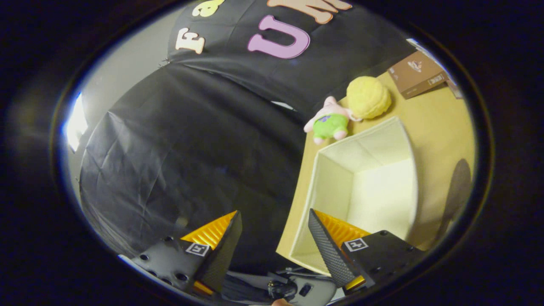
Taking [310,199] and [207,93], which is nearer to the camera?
[310,199]

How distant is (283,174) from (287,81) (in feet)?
2.113

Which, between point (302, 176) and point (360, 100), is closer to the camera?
point (360, 100)

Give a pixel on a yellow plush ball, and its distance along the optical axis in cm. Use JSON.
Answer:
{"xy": [368, 97], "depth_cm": 30.5}

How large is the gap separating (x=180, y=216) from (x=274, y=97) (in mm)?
960

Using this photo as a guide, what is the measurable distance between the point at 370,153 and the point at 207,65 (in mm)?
1068

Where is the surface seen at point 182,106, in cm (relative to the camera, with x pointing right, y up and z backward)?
(-53.2, 34.3, -62.5)

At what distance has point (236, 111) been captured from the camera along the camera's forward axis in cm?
79.5

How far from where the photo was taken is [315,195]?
0.268 metres

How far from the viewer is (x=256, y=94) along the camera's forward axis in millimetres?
847

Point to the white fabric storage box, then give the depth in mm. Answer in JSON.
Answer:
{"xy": [331, 169], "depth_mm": 304}

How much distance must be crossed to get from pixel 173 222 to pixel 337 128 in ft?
2.688

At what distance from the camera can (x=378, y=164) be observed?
10.80 inches

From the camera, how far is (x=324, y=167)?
29.5cm

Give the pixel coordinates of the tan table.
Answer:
[442, 127]

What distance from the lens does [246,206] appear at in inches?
25.37

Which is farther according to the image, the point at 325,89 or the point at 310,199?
the point at 325,89

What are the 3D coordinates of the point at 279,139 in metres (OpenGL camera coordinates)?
(0.024, 0.140, -0.880)

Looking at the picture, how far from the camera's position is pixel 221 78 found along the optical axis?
742 millimetres

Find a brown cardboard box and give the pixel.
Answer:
(417,74)

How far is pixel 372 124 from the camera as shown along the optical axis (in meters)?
0.370
